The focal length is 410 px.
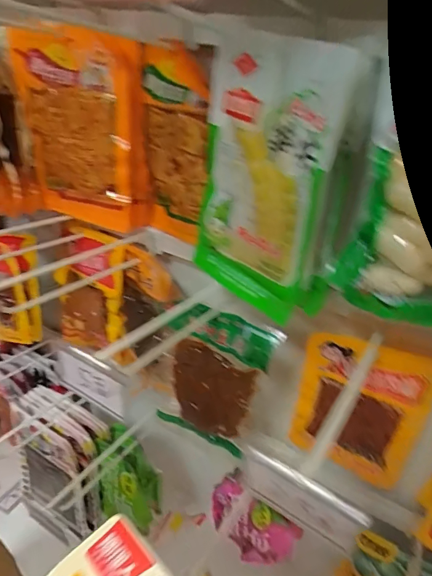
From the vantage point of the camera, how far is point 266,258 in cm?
43.0

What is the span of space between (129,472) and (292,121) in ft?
1.904

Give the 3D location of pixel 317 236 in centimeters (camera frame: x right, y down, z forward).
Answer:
(9.9, -5.0, 40.6)

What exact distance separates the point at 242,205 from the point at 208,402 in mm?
292

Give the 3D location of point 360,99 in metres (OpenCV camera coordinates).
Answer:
(0.121, -0.158, 0.346)

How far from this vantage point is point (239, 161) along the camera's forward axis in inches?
16.64

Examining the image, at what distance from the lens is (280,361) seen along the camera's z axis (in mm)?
641

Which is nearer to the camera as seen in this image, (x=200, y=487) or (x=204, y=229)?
(x=204, y=229)

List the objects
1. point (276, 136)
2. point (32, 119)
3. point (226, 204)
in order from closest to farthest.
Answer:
1. point (276, 136)
2. point (226, 204)
3. point (32, 119)

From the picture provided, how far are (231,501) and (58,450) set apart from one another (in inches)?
11.81

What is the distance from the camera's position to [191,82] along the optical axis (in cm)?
46.7

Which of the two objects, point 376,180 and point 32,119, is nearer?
point 376,180

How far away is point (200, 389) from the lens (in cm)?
58.2

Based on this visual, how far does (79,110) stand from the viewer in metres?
0.515

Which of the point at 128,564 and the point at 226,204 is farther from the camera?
the point at 226,204

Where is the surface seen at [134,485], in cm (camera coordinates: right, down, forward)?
(-13.3, 32.2, 67.5)

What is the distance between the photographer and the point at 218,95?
41.9cm

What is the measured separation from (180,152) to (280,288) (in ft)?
0.723

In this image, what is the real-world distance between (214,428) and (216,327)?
182 millimetres

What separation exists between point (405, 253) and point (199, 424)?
1.312 feet

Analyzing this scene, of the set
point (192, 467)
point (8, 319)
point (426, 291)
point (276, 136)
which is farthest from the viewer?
point (192, 467)

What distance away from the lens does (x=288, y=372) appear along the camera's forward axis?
0.648 meters

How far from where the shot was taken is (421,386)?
0.452 meters
